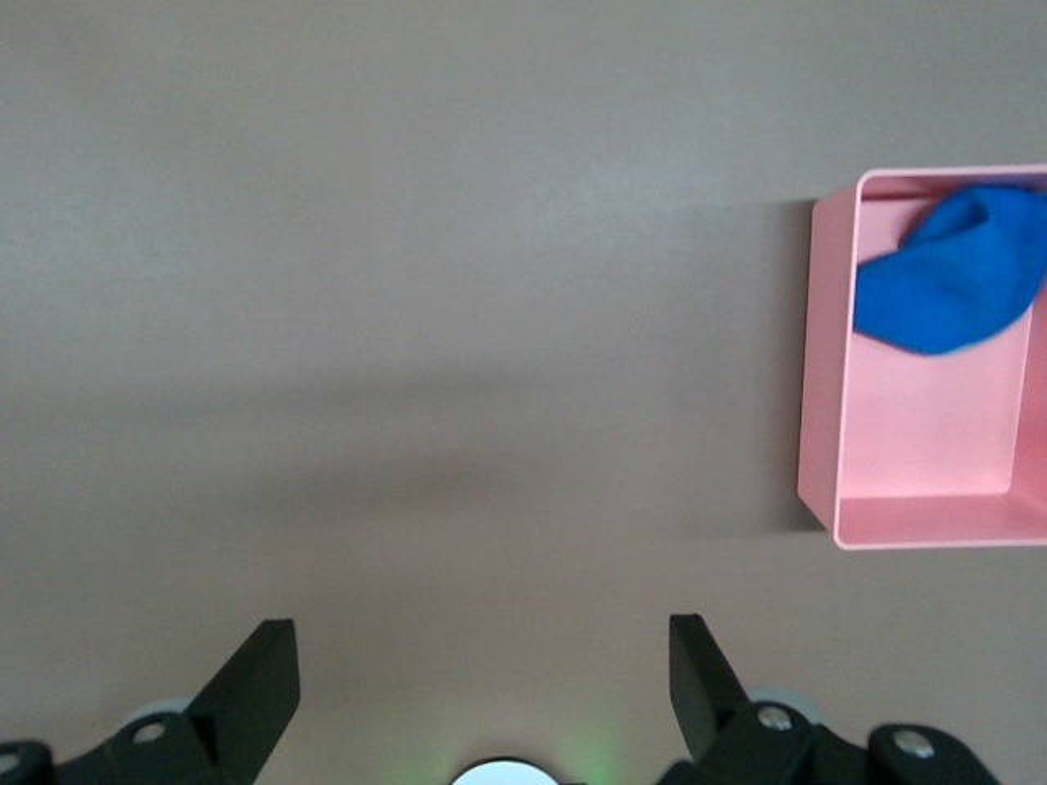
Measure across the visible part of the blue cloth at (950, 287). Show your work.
Real size ≈ 14.3 cm
Edges: (950, 197), (950, 350)
Size in the image = 350 - 197 = 153 px
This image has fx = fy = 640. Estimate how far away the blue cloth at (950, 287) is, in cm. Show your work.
Depth = focal length * real size / size in the image = 640 * 14.3 / 153 = 59.8 cm
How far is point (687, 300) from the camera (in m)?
0.619
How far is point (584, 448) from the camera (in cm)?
64.6
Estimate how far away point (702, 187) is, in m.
0.599
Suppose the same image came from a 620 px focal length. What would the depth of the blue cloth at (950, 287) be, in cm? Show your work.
Depth = focal length * real size / size in the image = 620 * 14.3 / 153 = 57.9 cm
